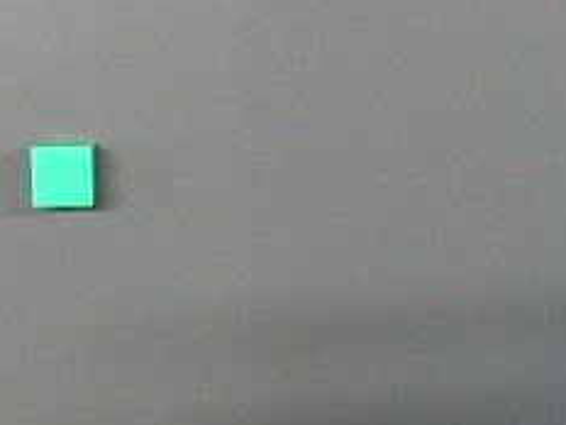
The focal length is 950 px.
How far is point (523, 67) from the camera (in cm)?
58.0
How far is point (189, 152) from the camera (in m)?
0.59
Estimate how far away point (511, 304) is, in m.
0.60
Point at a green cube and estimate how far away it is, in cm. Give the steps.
Position in the image: (59, 167)
Opposite edges: (62, 145), (62, 208)
Size in pixels = 208 - 145 = 63 px
Real size ≈ 3.9 cm
Distance from the camera = focal length * real size / size in pixels = 950 * 3.9 / 63 = 58.8 cm
